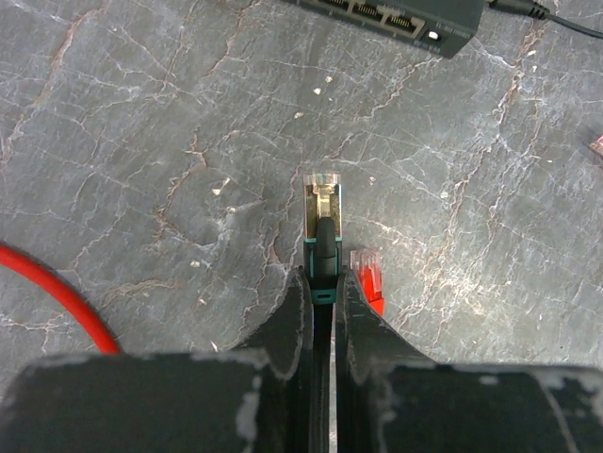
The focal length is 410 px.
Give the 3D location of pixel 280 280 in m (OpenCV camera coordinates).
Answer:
(-0.009, 0.023, 0.176)

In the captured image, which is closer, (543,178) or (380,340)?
(380,340)

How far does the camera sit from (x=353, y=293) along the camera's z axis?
0.115m

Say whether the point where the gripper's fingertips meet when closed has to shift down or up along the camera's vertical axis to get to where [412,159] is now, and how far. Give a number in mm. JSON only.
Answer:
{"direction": "up", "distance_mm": 49}

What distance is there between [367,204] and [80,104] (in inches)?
4.93

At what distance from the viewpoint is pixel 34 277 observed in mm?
166

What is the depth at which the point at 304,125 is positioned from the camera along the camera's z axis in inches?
6.94

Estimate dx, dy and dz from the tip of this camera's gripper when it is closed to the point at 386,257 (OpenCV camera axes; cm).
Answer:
(2.8, -0.5, 2.9)

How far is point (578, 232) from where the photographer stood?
182mm

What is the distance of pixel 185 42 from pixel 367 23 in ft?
0.256

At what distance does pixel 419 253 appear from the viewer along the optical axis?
0.178m

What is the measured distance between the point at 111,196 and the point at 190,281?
0.155 feet

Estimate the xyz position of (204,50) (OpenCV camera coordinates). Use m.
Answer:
(-0.040, -0.074, 0.175)

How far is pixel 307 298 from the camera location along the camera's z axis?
0.363 ft

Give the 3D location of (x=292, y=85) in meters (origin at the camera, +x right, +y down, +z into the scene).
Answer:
(-0.004, -0.060, 0.176)

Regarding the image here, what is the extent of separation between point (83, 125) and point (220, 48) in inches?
2.52

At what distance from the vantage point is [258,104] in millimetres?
176

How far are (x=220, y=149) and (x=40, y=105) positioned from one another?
7.3cm

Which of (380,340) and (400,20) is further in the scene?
(400,20)

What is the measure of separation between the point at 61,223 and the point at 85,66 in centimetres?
6.4

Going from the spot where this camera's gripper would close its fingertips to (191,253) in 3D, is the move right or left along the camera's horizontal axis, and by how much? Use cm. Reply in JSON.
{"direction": "left", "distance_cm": 5.5}

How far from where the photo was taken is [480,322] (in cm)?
18.0

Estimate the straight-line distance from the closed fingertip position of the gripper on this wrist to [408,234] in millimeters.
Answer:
50

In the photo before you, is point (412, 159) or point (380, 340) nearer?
point (380, 340)

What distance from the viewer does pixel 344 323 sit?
0.305 feet
